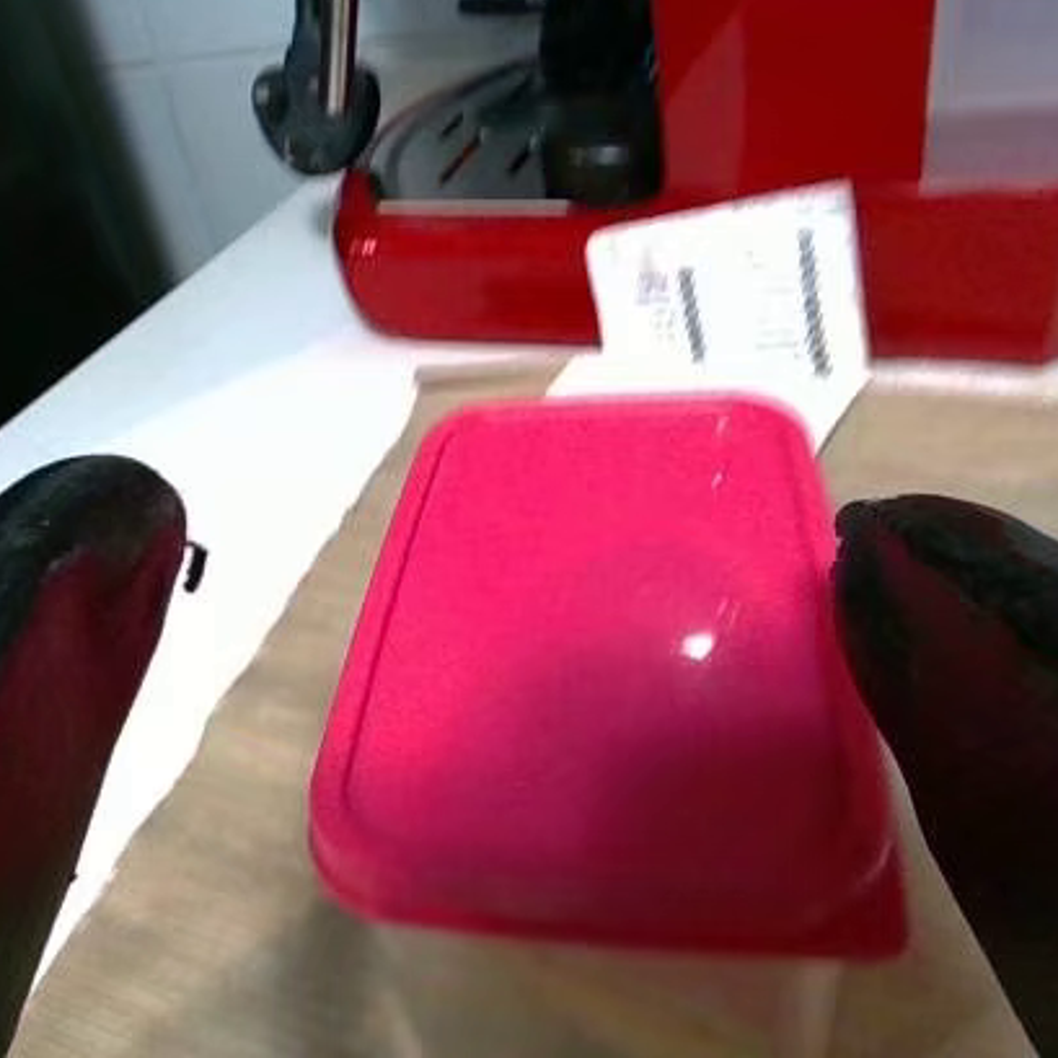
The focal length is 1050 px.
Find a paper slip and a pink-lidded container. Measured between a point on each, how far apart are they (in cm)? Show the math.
Paper slip: pixel (733, 285), depth ~ 28.1 cm
Pink-lidded container: pixel (616, 658), depth ~ 12.5 cm
Offset across the image ~ 8.9 cm
Depth offset = 28.1 - 12.5 = 15.6 cm
Total distance = sqrt(offset across the image**2 + depth offset**2) = sqrt(8.9**2 + 15.6**2) = 18.0 cm
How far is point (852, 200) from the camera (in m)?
0.264
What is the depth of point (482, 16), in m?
0.495
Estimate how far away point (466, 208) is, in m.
0.330
